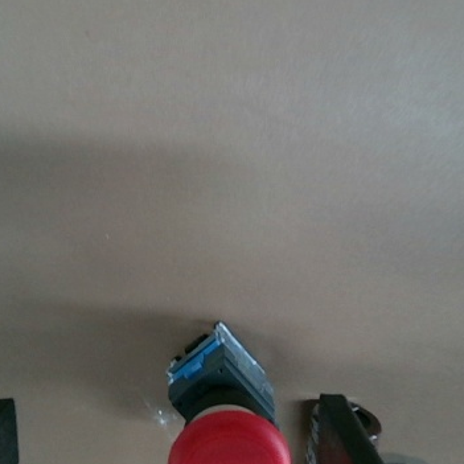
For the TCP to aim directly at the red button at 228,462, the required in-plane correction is 1.8 centimetres right and 1.2 centimetres down.
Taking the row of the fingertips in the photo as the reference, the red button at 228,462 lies below it.
